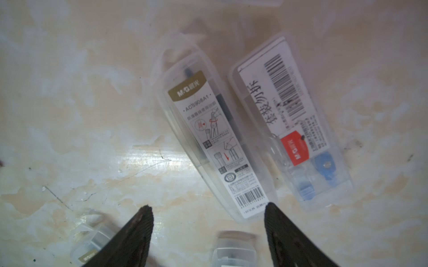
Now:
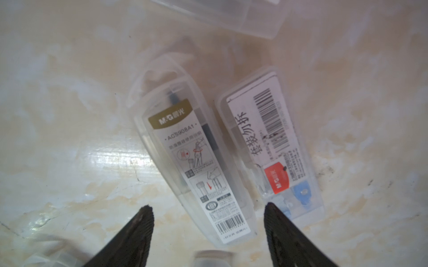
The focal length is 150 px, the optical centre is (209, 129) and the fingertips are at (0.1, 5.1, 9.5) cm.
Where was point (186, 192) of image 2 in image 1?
[205, 163]
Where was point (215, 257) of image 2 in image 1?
[238, 239]
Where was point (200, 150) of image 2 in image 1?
[215, 120]
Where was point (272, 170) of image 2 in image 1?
[290, 139]
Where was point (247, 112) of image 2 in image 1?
[259, 80]
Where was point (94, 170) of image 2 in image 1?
[125, 149]
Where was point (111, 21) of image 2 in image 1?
[135, 13]
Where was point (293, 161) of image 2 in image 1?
[311, 129]
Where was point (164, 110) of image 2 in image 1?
[181, 83]
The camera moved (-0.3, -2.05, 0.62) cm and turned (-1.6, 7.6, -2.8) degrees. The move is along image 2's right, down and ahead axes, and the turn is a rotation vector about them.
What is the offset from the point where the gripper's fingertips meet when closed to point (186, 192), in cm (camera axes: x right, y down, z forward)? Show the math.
Match in image 1: (205, 163)
Lens distortion: small
With the camera's turn undone = (205, 163) rotated by (1.6, -7.6, 2.8) degrees = (183, 158)
Shift in y = 158 - 192 = -34 px
Pixels from centre = 158 - 129 = 29 px
Depth = (focal length * move down - pixels from centre * move ahead) / shift = (150 * (-2.05) - 29 * 0.62) / (-34) = (-307.5 - 17.98) / (-34) = -325.48 / (-34) = 9.6 cm
Right of the camera ≈ -1.4 cm
Down from the camera ≈ 3.8 cm
From the fingertips = (right, down, depth) - fingertips = (-1.4, 3.8, 9.6) - (0.1, 5.1, 9.5) = (-1.5, -1.3, 0.1) cm
Between the fingers? maybe
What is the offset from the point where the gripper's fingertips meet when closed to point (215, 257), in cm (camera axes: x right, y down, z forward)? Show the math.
Match in image 1: (238, 239)
Lens distortion: small
With the camera's turn undone = (238, 239) rotated by (1.6, -7.6, 2.8) degrees = (212, 232)
Shift in y = 232 - 257 = -25 px
Pixels from centre = 232 - 129 = 103 px
Depth = (focal length * move down - pixels from centre * move ahead) / shift = (150 * (-2.05) - 103 * 0.62) / (-25) = (-307.5 - 63.86) / (-25) = -371.36 / (-25) = 14.9 cm
Right of the camera ≈ 0.7 cm
Down from the camera ≈ 11.9 cm
From the fingertips = (right, down, depth) - fingertips = (0.7, 11.9, 14.9) - (0.1, 5.1, 9.5) = (0.6, 6.8, 5.4) cm
Between the fingers? no
